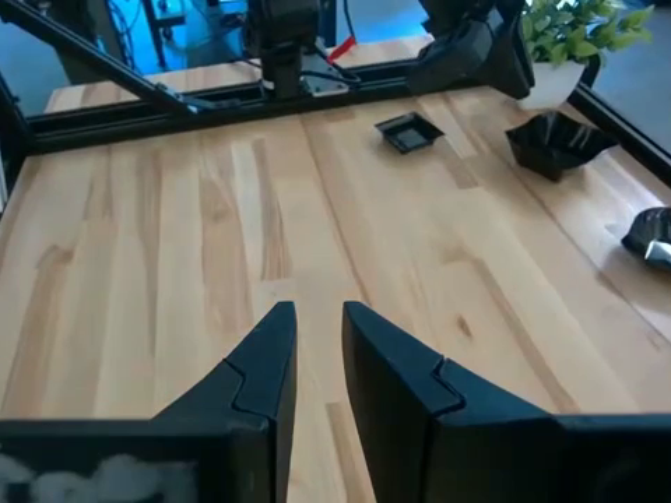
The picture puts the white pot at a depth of 21.3 inches.
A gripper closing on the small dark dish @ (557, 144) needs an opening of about 3.2 inches.
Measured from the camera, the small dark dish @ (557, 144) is 20.4 inches away.
